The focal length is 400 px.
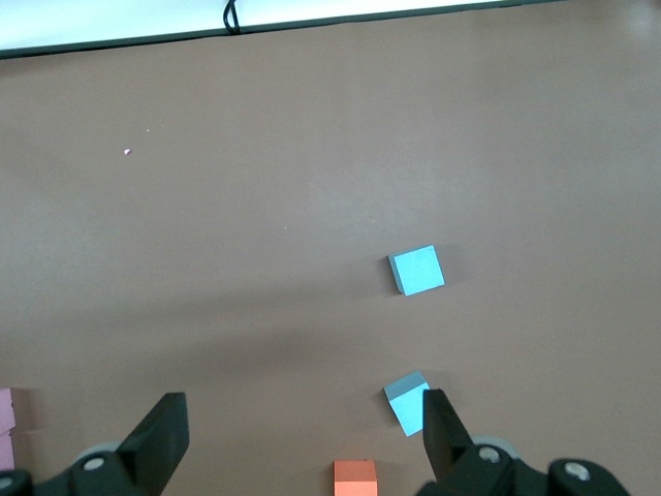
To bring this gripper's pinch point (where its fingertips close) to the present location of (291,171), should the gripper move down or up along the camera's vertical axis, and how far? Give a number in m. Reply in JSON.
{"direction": "up", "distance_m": 0.182}

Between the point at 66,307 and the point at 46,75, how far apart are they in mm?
360

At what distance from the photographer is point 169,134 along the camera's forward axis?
24.24 inches

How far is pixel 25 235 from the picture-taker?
0.616 metres

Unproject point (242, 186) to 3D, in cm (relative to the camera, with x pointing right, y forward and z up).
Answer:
(-14.0, 61.9, 9.8)

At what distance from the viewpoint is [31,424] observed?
621 mm

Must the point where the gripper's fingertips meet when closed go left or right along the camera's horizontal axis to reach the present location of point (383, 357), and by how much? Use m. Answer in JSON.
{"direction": "right", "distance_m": 0.091}

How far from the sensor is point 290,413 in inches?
24.66

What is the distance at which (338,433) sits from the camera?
0.628 metres

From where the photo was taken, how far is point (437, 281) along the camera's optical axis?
565mm

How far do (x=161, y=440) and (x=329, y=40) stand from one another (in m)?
0.626

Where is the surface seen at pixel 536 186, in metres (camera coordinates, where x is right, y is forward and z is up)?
(0.320, 0.625, 0.100)

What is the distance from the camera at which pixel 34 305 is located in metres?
0.618

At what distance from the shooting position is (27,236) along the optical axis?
0.616 meters

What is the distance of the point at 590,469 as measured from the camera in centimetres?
9.4

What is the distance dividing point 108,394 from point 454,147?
666 mm

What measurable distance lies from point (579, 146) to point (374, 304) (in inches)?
16.10

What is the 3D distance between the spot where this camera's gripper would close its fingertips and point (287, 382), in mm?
489

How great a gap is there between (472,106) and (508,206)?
6.50 inches

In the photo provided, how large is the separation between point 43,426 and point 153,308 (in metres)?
0.254

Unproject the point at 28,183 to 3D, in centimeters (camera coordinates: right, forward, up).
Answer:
(-47.2, 61.4, 10.3)

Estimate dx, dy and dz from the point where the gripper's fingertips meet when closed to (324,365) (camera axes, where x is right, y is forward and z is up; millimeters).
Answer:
(-2, 462, -121)
